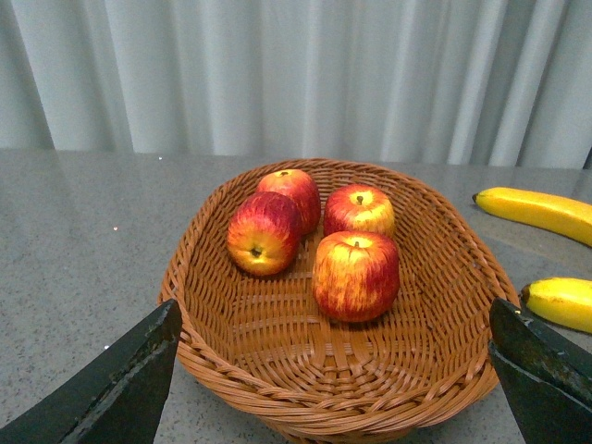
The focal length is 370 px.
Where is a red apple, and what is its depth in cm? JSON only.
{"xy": [294, 184], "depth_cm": 36.6}
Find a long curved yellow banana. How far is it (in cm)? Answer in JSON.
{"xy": [566, 216], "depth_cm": 42.5}
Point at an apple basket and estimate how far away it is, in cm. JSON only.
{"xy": [324, 379], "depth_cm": 24.5}
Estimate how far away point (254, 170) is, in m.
0.42
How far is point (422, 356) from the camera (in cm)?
26.0
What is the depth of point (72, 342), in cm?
28.3
